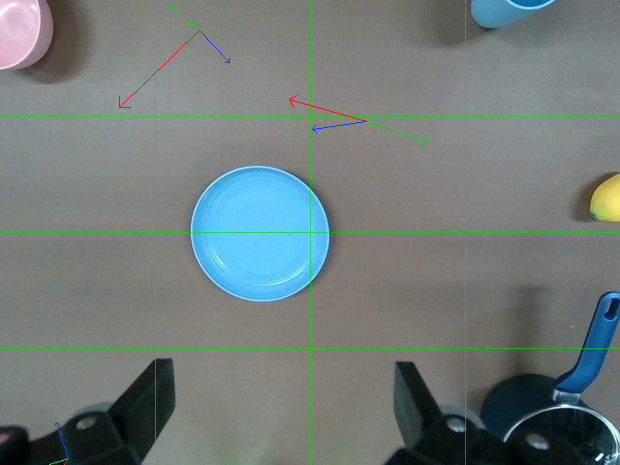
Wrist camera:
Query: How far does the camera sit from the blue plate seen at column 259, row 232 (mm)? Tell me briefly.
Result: Somewhere near 555 mm.
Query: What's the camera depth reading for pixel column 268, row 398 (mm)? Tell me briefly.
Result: That's 620 mm.
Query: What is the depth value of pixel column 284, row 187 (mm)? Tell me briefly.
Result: About 536 mm from the camera.
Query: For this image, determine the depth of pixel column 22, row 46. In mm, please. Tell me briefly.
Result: Looks like 503 mm.
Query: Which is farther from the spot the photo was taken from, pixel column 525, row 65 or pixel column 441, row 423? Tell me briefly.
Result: I think pixel column 525, row 65.
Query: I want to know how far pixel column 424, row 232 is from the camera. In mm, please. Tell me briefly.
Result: Estimated at 549 mm.
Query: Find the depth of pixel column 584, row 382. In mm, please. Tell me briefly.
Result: Somewhere near 493 mm.
